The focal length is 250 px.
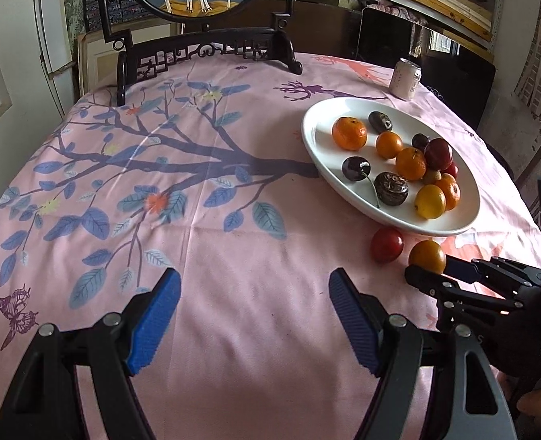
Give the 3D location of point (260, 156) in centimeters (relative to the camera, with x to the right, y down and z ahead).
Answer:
(-1.1, -7.2, 27.5)

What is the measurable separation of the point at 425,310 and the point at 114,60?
1497mm

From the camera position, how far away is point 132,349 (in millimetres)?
62

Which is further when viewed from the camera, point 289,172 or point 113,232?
point 289,172

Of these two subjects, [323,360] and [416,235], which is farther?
[416,235]

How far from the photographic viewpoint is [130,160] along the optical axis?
0.857 ft

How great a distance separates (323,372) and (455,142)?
464 millimetres

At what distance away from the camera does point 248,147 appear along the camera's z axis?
283 mm

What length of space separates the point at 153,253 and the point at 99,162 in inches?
6.71

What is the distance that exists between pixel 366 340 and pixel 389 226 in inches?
6.02

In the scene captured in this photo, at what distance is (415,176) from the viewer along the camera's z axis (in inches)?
10.12

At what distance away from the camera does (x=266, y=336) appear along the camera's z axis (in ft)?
0.534

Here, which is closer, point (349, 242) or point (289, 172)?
point (349, 242)

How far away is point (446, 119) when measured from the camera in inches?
16.63

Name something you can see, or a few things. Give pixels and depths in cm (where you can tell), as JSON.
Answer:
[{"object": "plate", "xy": [318, 139]}, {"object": "red fruit", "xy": [386, 245], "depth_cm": 19.5}]

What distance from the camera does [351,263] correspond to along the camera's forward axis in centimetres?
20.5

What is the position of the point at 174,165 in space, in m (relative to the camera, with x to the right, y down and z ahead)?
(-0.107, -0.061, 0.258)

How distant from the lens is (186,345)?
150mm
